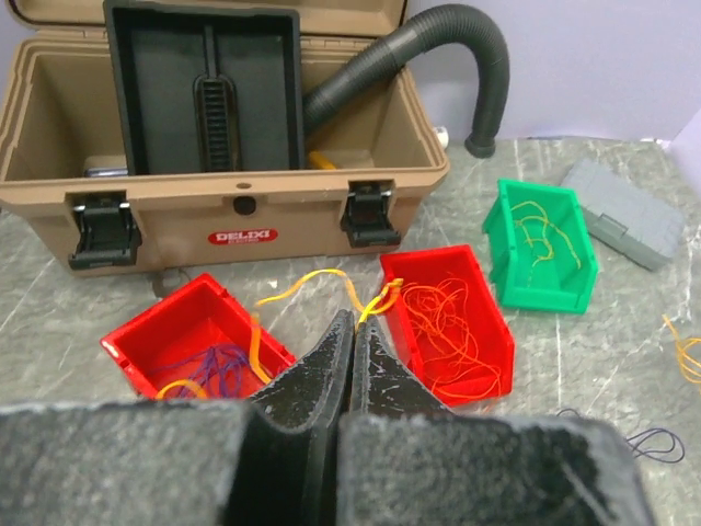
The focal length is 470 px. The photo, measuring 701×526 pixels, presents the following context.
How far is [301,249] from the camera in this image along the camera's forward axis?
0.612 meters

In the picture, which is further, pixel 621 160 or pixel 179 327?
pixel 621 160

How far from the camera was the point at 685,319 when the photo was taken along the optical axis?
66.4 centimetres

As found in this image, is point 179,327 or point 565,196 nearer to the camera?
point 179,327

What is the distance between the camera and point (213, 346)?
1.768 feet

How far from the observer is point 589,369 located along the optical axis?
1.955 ft

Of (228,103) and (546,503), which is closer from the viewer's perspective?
(546,503)

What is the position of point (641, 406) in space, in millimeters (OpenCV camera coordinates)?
(372, 183, 577)

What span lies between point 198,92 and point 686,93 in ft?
2.752

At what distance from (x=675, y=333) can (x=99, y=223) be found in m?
0.742

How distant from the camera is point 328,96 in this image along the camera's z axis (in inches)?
23.92

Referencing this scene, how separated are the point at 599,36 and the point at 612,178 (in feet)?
0.720

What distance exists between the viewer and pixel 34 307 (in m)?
0.550

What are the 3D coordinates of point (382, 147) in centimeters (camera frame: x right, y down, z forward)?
(4.8, -16.9, 69.1)

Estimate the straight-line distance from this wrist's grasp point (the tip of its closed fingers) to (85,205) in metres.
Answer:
0.390

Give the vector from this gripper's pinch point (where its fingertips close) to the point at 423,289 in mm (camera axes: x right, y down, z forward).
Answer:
(91, 16, 454)

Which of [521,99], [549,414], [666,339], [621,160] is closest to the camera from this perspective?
[549,414]

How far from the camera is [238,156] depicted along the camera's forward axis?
1.980 feet

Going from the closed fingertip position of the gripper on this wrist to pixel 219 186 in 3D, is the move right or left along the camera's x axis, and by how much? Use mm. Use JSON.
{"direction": "left", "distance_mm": 127}

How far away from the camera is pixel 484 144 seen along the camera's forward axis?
30.90 inches

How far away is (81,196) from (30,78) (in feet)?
0.590

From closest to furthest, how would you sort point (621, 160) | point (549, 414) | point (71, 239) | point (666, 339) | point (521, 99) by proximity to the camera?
point (71, 239)
point (549, 414)
point (666, 339)
point (521, 99)
point (621, 160)

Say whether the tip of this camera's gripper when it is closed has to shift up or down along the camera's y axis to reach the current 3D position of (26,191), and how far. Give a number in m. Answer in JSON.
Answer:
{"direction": "up", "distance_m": 0.081}

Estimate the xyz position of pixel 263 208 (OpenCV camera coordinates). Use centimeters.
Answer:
(-9.3, -5.8, 51.8)

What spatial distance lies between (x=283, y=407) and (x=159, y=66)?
1.911 feet

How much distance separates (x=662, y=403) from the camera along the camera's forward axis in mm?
582
